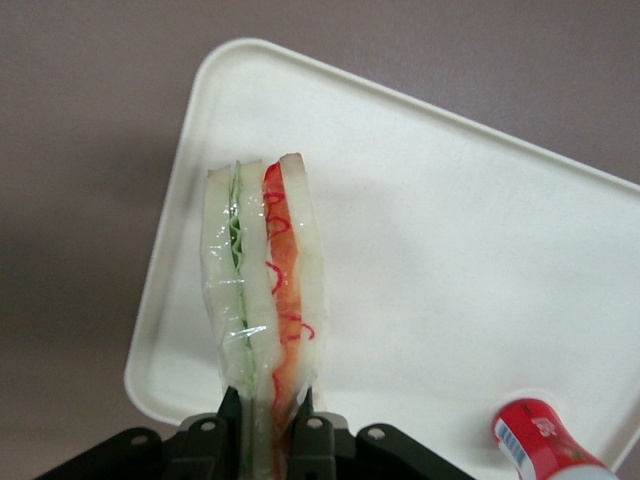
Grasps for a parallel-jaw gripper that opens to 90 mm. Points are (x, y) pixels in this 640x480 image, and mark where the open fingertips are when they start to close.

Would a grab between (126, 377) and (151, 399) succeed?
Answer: No

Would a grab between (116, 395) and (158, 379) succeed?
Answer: Yes

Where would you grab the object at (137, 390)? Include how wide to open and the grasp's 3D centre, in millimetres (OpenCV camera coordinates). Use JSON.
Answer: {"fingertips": [[126, 402], [157, 388]], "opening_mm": 27, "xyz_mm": [-136, 113, 290]}

